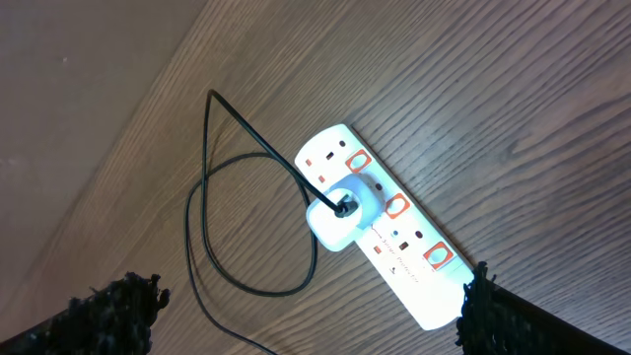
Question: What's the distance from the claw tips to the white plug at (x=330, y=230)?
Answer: 0.189 metres

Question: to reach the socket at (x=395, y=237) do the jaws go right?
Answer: yes

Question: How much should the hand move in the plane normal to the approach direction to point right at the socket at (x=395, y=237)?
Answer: right 0.074 metres; down 0.100 metres

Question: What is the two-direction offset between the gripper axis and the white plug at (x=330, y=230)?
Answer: right 0.015 metres; down 0.090 metres

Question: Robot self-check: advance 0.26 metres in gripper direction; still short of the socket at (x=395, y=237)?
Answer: no

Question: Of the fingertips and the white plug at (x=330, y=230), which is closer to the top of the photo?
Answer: the white plug at (x=330, y=230)

